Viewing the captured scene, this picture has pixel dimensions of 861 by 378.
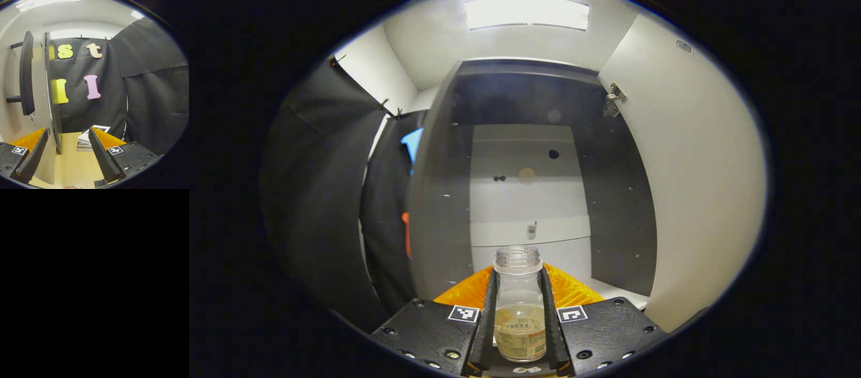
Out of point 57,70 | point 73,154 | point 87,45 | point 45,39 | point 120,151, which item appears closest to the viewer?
point 120,151

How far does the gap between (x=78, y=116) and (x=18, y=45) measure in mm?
872

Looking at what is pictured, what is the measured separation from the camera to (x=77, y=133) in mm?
765

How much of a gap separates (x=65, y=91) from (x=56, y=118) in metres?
0.465

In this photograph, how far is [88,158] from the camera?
1.325ft

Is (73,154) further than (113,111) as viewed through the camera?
No

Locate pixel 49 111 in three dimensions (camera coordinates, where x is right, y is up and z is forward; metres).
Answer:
(-0.213, -0.094, 0.349)

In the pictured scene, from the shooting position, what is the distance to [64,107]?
813 millimetres

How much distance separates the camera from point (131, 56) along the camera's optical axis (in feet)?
2.590

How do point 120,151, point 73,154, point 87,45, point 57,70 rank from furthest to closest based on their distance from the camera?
point 87,45
point 57,70
point 73,154
point 120,151

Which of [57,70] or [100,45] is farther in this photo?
[100,45]

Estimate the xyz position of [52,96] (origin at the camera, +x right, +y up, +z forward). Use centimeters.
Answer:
(-20.1, -1.3, 36.3)

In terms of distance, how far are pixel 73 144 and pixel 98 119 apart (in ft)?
1.468

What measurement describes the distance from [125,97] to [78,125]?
2.172 ft

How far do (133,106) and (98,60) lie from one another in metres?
0.718

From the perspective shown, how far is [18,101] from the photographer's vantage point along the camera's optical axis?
7.1cm

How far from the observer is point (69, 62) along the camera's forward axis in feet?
2.755

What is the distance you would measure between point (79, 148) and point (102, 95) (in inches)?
24.98

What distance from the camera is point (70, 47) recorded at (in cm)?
85.1

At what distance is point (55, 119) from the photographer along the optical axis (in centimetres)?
36.3

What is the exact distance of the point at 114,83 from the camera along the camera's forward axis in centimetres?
95.3

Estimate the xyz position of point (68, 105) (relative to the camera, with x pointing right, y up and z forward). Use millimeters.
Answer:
(-260, -129, 826)
